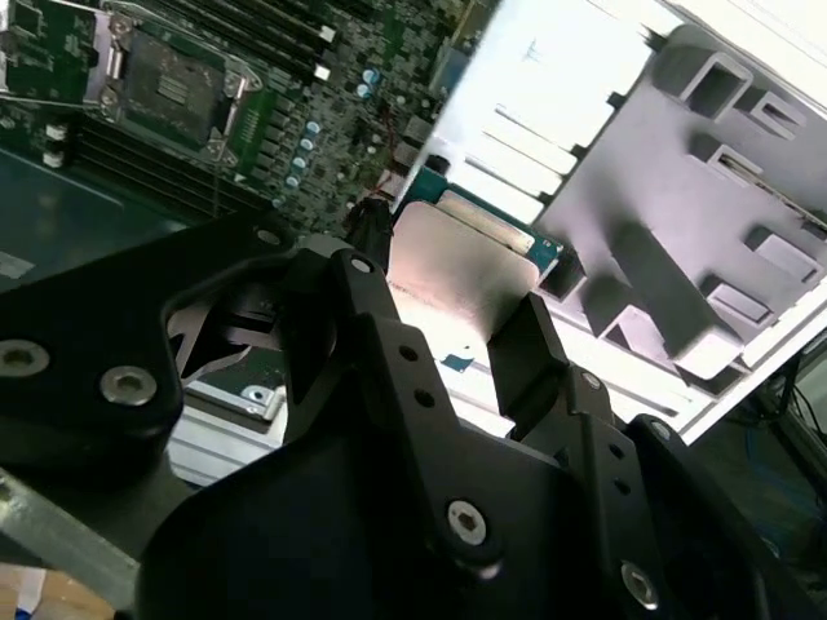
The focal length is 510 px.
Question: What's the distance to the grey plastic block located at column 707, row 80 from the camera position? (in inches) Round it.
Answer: approximately 12 inches

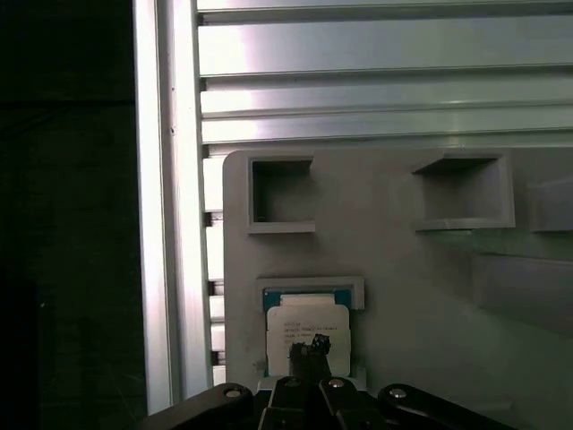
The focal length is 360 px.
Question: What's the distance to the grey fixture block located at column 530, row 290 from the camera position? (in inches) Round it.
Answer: approximately 6 inches

